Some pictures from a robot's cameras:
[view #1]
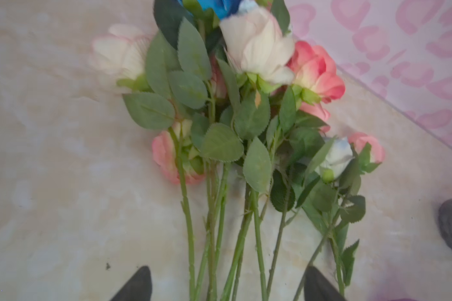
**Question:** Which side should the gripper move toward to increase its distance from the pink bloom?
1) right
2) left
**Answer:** 2) left

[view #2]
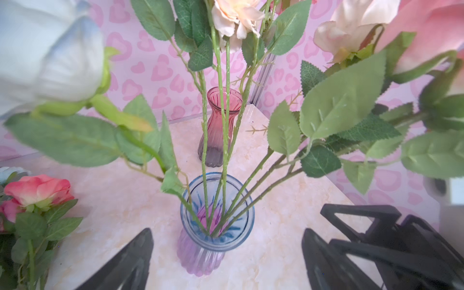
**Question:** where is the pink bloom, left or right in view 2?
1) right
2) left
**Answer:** 2) left

